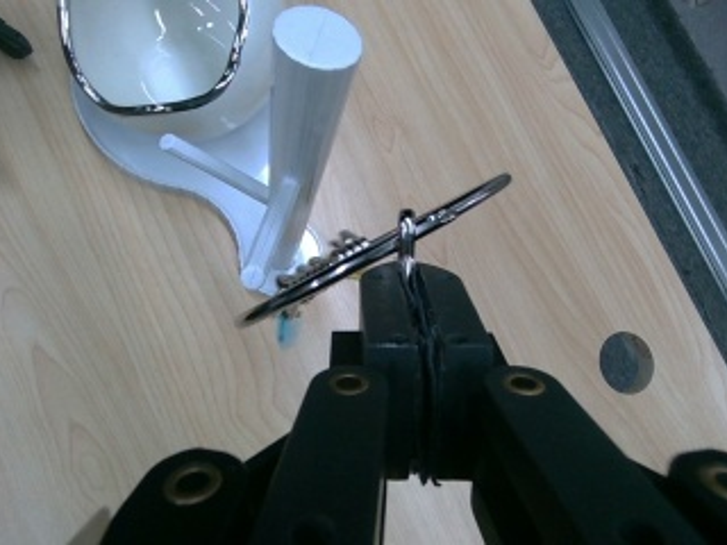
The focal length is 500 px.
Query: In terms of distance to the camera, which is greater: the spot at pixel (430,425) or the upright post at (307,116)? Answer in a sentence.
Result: My answer is the upright post at (307,116).
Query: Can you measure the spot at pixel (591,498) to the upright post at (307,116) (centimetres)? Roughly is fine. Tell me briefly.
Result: Looks like 11cm.
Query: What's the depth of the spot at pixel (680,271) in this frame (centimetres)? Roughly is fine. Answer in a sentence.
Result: That's 110cm.
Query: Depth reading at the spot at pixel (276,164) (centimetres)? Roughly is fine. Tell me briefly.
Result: Estimated at 16cm.
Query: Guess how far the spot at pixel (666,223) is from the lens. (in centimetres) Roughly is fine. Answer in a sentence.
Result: I'd estimate 112cm.
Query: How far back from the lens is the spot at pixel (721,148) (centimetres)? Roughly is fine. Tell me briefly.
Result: 118cm from the camera.
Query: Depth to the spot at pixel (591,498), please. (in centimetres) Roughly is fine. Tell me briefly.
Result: 5cm.
